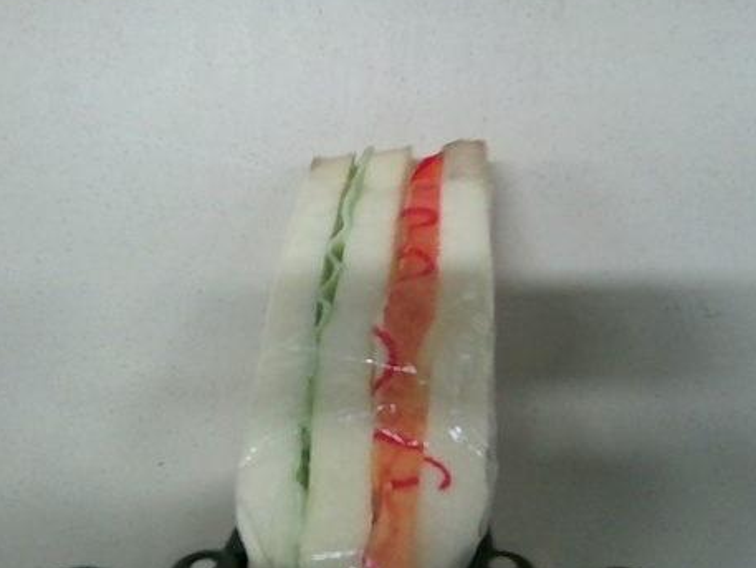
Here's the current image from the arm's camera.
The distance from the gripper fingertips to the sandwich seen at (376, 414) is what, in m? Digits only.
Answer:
0.053
